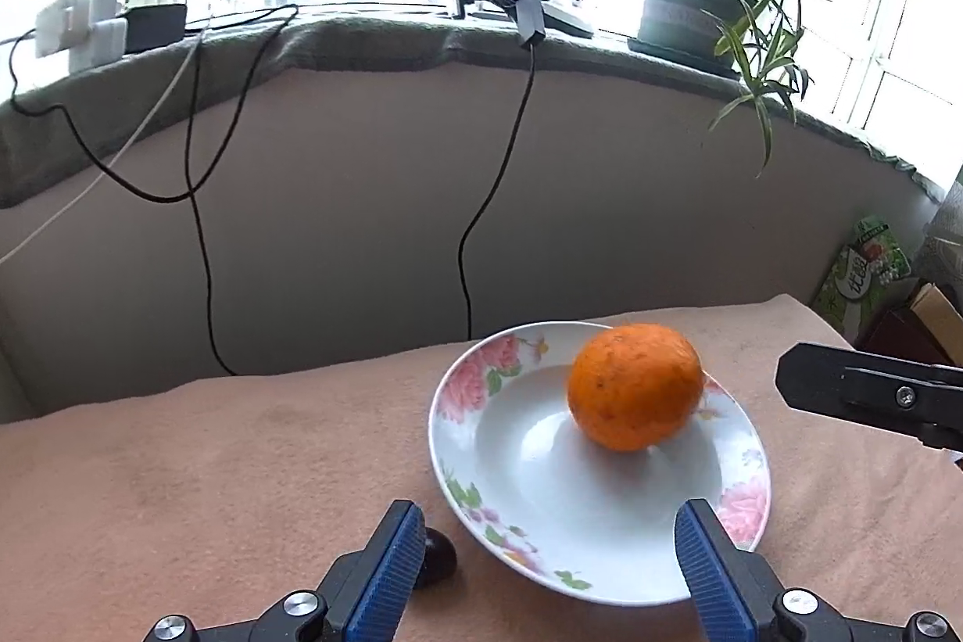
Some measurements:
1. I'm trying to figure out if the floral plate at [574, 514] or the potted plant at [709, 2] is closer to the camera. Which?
The floral plate, by the look of it.
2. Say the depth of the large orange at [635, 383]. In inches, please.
Around 8.7 in.
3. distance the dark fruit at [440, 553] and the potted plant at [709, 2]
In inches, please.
Somewhere around 21.9 in.
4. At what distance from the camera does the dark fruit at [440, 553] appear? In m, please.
That's 0.189 m.
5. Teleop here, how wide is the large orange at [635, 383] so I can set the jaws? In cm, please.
Somewhere near 6.8 cm.
